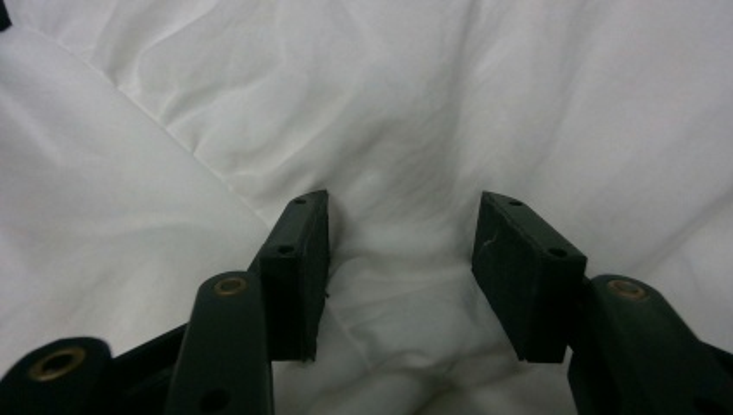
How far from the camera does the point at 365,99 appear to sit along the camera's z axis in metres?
0.128

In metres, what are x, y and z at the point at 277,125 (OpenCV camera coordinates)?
(-0.034, -0.031, 0.143)

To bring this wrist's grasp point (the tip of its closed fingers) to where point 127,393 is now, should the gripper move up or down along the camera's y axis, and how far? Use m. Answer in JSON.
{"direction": "down", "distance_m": 0.024}

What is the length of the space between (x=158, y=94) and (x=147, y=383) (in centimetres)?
14.3

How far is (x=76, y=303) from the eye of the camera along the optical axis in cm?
13.0

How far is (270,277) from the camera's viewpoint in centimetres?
7.5

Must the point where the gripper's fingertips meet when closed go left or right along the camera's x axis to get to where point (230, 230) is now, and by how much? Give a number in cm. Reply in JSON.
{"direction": "left", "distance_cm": 5.8}

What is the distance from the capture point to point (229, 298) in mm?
68

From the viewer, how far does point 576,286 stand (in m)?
0.071

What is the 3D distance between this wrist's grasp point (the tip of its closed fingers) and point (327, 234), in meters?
0.024

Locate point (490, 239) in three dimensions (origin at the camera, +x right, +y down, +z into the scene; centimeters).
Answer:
(3.1, 0.8, 9.5)

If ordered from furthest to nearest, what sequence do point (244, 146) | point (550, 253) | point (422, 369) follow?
point (244, 146)
point (422, 369)
point (550, 253)

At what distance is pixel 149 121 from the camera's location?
0.166m

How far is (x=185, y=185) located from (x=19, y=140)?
9.5cm

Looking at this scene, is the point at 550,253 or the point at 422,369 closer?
the point at 550,253

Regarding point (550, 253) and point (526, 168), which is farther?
point (526, 168)

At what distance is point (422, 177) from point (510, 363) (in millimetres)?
63

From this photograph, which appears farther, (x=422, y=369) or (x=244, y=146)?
(x=244, y=146)

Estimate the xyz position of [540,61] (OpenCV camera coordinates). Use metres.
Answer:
(0.060, -0.050, 0.128)

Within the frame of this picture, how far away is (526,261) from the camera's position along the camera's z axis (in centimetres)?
7.6

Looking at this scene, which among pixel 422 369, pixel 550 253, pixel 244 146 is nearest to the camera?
pixel 550 253

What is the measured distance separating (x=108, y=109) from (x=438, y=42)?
0.490 ft

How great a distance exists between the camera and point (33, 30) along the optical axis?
0.195 meters

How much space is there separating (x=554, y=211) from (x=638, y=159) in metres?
0.028

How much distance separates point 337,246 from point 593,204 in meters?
0.082

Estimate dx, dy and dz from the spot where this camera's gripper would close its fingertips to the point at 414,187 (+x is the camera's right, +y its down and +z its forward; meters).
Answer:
(0.008, -0.013, 0.016)

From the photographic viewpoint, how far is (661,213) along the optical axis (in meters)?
0.105
